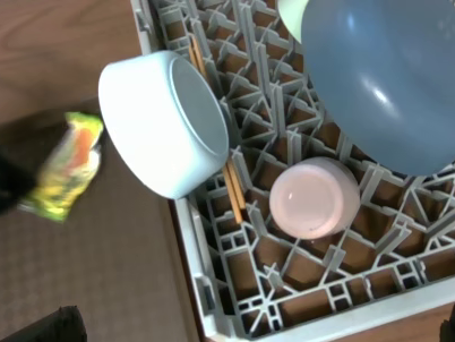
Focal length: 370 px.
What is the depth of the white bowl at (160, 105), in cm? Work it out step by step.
Real span ~ 10.1 cm
Opposite edges: (130, 59), (199, 182)
Span in pixels = sqrt((199 - 130)**2 + (182 - 59)**2) = 141 px
Distance from the camera = focal length * real span / span in pixels = 370 * 10.1 / 141 = 26.5 cm
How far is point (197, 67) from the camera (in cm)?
42.7
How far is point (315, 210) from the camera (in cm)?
27.9
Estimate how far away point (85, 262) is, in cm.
39.0
